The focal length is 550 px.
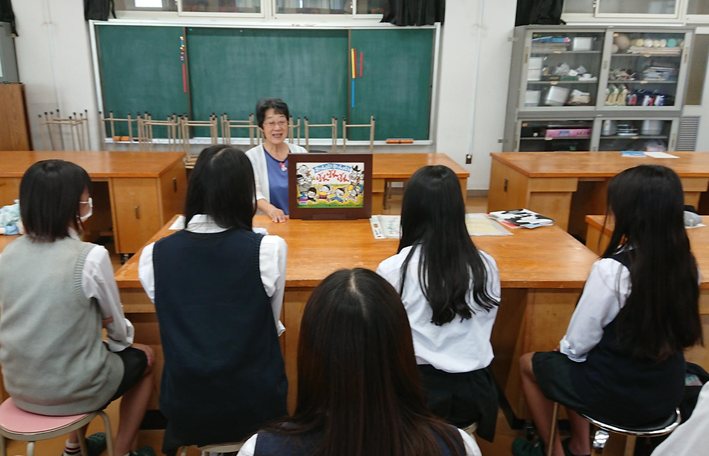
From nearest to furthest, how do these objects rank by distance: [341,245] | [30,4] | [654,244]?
[654,244]
[341,245]
[30,4]

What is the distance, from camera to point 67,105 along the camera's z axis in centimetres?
534

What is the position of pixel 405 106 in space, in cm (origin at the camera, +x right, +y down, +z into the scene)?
(52, -124, 560)

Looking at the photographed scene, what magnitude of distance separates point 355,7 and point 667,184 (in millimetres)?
4537

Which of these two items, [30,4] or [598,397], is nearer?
[598,397]

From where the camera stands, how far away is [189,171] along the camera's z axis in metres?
4.64

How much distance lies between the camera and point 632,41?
543 centimetres

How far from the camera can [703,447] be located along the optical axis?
2.15 ft

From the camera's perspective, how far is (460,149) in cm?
573

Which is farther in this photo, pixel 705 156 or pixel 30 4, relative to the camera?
pixel 30 4

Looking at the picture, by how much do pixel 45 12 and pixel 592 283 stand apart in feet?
18.1

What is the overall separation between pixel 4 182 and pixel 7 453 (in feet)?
7.32

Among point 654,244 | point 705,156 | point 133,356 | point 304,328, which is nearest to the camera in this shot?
point 304,328

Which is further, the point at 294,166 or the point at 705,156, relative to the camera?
the point at 705,156

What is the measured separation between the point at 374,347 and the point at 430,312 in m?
0.71

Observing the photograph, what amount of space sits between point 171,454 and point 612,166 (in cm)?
353

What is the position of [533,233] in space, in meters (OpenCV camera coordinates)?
(0.77, 0.02, 2.36)

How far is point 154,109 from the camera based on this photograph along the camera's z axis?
541 centimetres

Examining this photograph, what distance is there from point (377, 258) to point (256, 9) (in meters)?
4.19

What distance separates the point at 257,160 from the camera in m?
2.88

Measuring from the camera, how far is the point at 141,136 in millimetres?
5129

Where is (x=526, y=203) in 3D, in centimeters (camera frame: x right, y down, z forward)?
(118, -17, 376)

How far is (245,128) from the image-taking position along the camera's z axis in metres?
5.55
